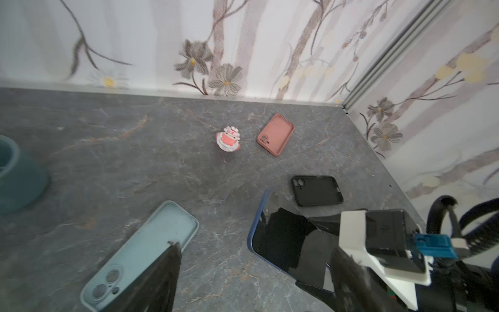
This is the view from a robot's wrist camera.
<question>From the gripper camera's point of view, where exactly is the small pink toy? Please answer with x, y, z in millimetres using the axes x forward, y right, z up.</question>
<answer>(398, -63, 34)</answer>
